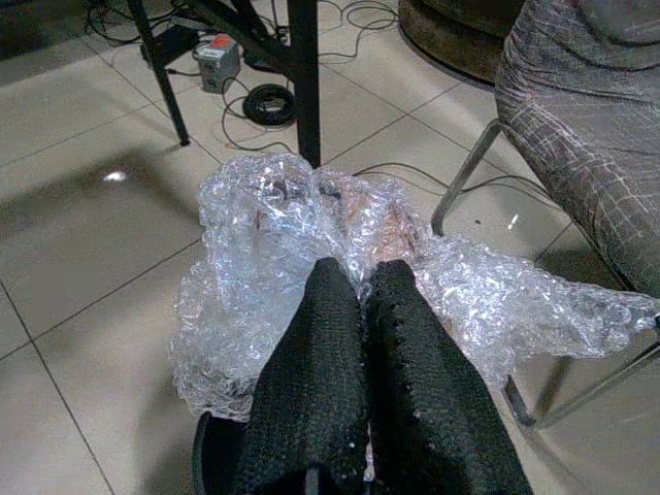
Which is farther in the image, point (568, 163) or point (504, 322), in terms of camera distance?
point (568, 163)

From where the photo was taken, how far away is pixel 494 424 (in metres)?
0.061

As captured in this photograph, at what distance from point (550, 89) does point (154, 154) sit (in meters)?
0.909

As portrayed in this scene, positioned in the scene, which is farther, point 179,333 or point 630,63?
point 630,63

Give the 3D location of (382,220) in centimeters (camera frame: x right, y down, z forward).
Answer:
(1.4, -0.6, 11.1)

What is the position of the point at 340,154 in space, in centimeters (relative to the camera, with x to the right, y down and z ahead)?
(3.0, -22.9, 109.0)

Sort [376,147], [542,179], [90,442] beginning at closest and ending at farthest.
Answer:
[542,179]
[90,442]
[376,147]

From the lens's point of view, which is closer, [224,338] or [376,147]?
[224,338]

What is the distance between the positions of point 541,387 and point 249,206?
2.530 feet

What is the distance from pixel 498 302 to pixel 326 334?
70 millimetres

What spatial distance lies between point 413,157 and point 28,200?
941mm

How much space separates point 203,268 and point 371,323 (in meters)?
0.066

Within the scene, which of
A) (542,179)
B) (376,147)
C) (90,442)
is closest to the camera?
(542,179)

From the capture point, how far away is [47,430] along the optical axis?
69.9cm

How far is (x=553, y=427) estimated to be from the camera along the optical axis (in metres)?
0.693

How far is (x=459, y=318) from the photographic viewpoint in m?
0.116

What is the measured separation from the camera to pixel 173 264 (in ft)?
2.880

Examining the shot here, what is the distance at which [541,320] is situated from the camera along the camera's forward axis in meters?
0.114

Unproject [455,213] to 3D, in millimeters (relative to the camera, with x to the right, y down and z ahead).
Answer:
(294, -65, 970)

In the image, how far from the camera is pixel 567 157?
523 millimetres

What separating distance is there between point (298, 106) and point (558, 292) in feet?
1.524

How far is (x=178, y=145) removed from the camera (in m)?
1.097

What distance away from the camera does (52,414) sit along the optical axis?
71.2 centimetres
